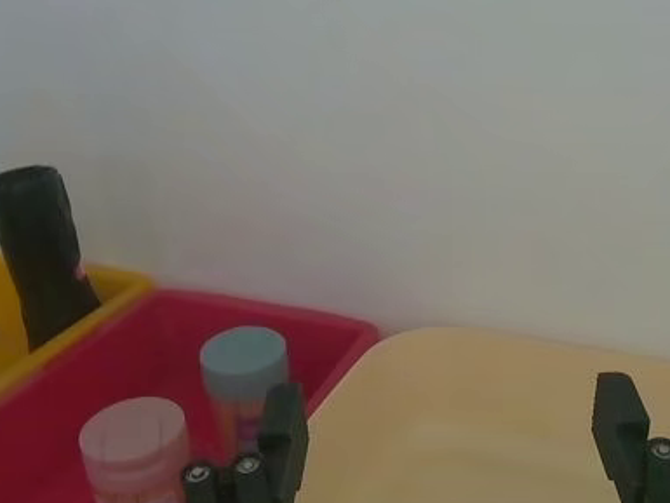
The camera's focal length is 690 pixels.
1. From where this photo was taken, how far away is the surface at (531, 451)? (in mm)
417 millimetres.
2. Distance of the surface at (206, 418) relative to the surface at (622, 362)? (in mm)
275 millimetres.
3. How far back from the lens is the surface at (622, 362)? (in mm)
382 millimetres.
